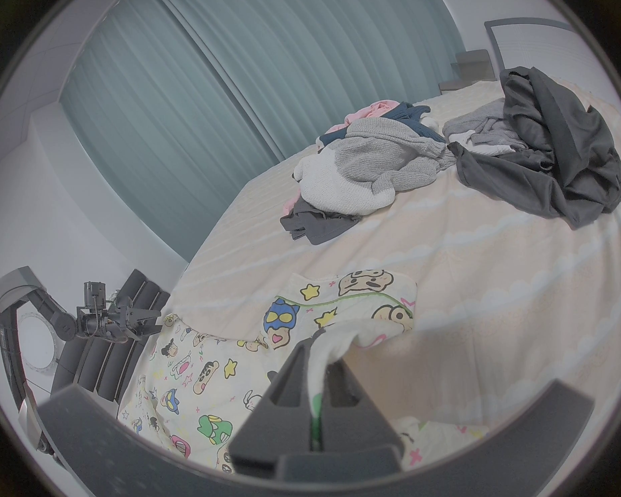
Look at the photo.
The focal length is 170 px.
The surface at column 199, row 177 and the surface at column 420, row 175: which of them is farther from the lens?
the surface at column 199, row 177
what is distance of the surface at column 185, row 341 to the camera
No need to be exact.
10 inches
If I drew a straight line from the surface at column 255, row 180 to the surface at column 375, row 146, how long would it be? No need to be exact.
38 inches
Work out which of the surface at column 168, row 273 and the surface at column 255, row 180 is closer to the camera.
the surface at column 255, row 180
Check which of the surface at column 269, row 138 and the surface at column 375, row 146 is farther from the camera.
the surface at column 269, row 138
